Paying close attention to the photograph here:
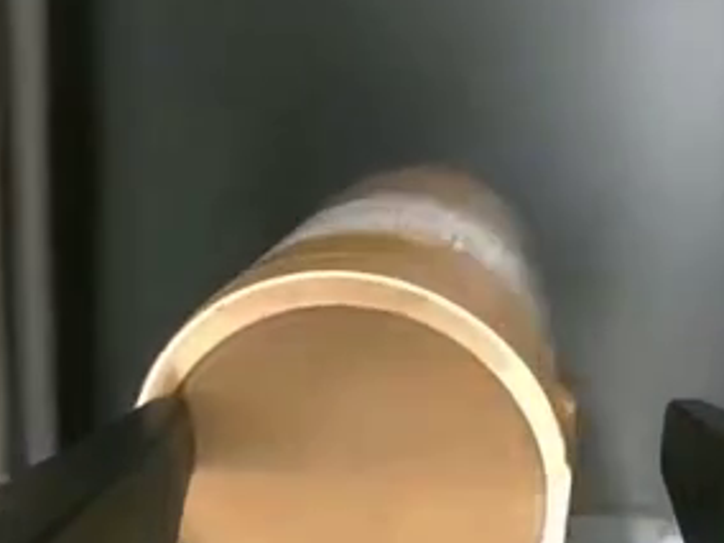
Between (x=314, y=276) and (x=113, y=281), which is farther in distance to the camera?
(x=113, y=281)

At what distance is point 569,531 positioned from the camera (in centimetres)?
22.1

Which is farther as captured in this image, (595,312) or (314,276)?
(595,312)

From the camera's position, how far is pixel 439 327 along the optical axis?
0.099 m

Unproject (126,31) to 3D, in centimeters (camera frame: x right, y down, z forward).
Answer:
(-5.8, -5.8, 20.2)

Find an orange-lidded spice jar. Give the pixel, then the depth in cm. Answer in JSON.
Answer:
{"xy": [373, 457], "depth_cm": 10.4}

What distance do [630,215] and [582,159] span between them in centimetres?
1.9

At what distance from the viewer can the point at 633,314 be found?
0.686ft

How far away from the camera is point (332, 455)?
104 mm

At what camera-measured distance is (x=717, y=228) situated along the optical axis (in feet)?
0.665

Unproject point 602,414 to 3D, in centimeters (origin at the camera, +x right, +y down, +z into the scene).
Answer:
(6.3, 3.7, 21.5)

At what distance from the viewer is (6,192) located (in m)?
0.196

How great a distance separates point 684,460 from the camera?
101 mm

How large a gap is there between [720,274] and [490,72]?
7.6 centimetres

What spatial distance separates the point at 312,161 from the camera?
206 millimetres

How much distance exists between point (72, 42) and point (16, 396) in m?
0.089
